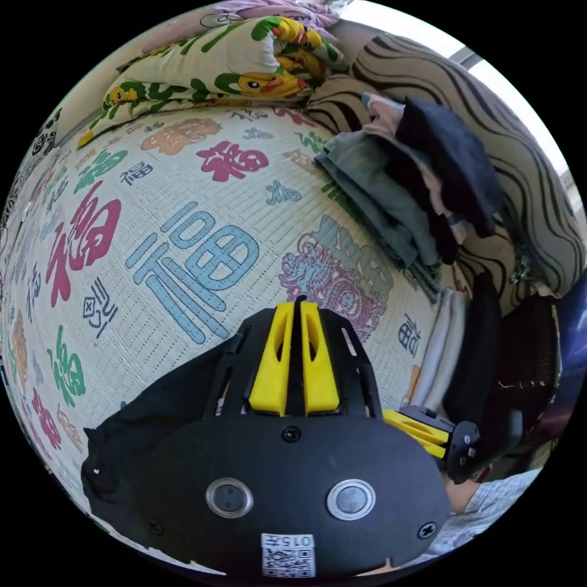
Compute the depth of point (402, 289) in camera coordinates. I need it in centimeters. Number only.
31.9

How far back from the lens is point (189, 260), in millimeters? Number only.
207

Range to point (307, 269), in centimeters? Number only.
25.7

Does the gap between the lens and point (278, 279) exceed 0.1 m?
yes

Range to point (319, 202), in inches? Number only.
11.9

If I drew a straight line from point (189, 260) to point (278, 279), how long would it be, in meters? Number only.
0.128

